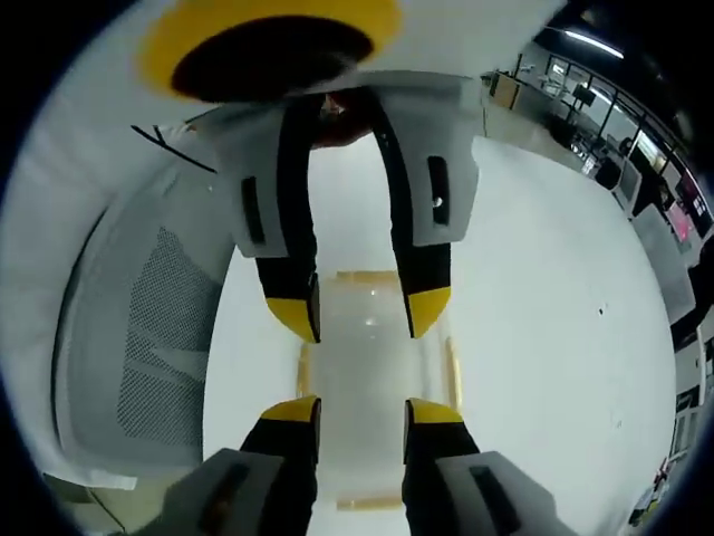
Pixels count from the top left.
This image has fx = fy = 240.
### Determine whether the spot at pixel (415, 403) is located at a distance greater than 50 mm from the camera. True or false?
true

### Determine whether the spot at pixel (431, 382) is located at a distance greater than 90 mm from the camera. True or false?
true

### Determine whether the spot at pixel (402, 439) is located at a distance greater than 300 mm from the camera. True or false?
false

### Determine whether the spot at pixel (339, 248) is located at a distance greater than 400 mm from the camera. True or false?
false

### Determine whether the spot at pixel (348, 243) is located at a distance greater than 100 mm from the camera. True or false?
true

### Determine whether the spot at pixel (414, 394) is located at a distance greater than 500 mm from the camera. True or false?
false

